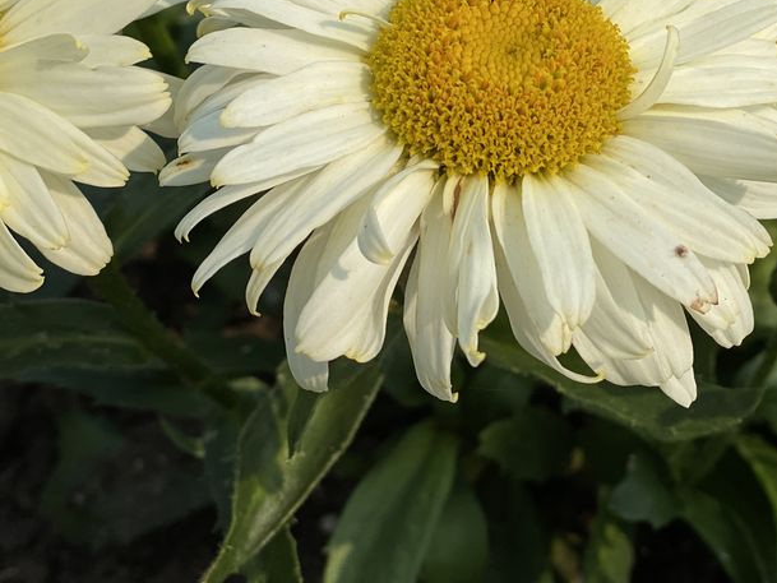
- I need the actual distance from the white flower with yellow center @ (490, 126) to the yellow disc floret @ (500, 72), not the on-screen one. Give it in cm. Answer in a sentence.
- The Euclidean distance from the white flower with yellow center @ (490, 126) to the yellow disc floret @ (500, 72) measures 0.7 centimetres.
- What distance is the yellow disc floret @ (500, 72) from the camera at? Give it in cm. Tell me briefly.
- The depth of the yellow disc floret @ (500, 72) is 18.8 centimetres.
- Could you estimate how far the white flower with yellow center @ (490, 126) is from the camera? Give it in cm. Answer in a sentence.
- The distance between the camera and the white flower with yellow center @ (490, 126) comes out to 18.4 centimetres.
